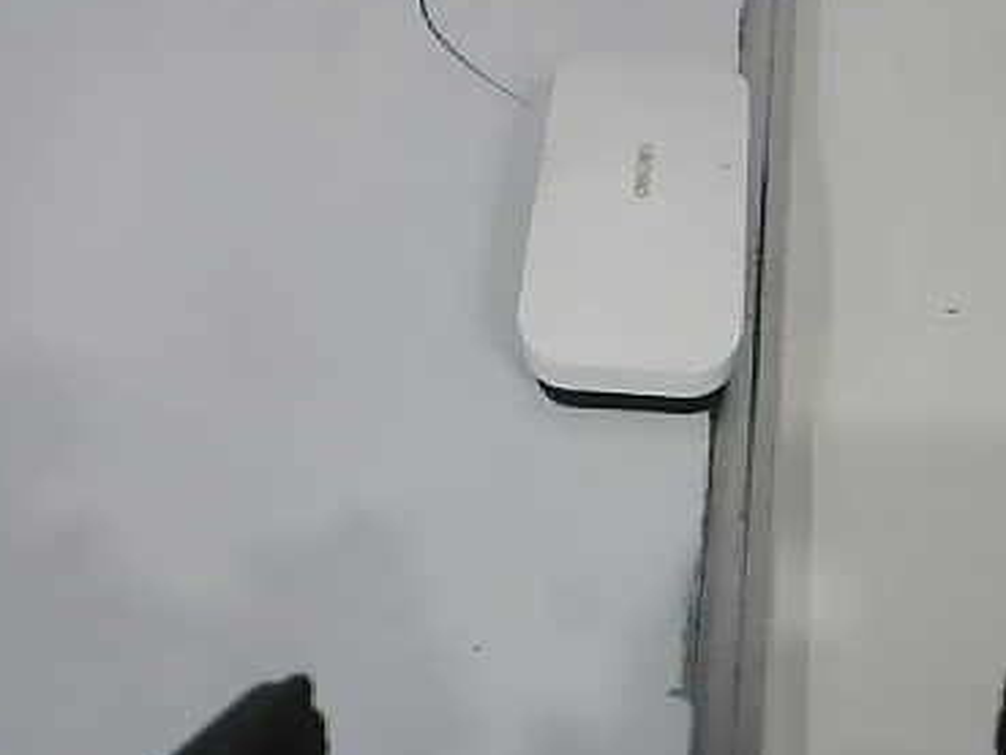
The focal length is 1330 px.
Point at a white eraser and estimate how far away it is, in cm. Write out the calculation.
Pixel: (631, 287)
Edges: (532, 220), (746, 239)
Size in pixels = √((746 − 532)² + (239 − 220)²) = 215 px
Actual size ≈ 6.1 cm
Depth = focal length × actual size / size in pixels = 1330 × 6.1 / 215 = 37.7 cm
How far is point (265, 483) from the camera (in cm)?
35.6
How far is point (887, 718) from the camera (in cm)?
33.8
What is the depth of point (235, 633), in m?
0.329
